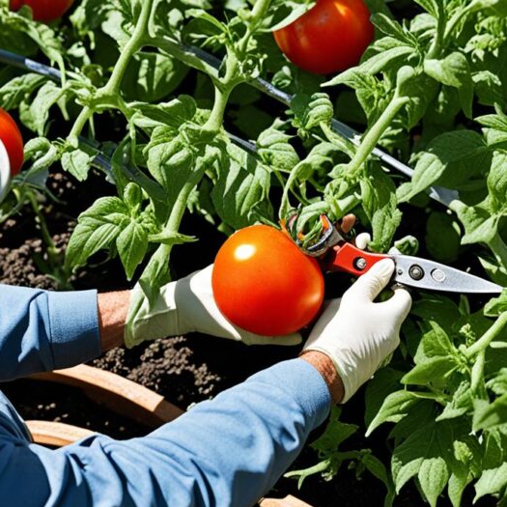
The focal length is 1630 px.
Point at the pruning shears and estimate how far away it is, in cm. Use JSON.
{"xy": [404, 266], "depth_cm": 146.4}
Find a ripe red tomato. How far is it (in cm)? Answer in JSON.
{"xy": [267, 282], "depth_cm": 140.6}
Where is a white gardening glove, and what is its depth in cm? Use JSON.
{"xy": [189, 315], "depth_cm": 153.2}
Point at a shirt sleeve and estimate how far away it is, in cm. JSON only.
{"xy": [8, 327], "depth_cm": 149.9}
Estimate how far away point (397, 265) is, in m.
1.465
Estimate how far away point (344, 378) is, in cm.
144.2
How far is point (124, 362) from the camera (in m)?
1.738
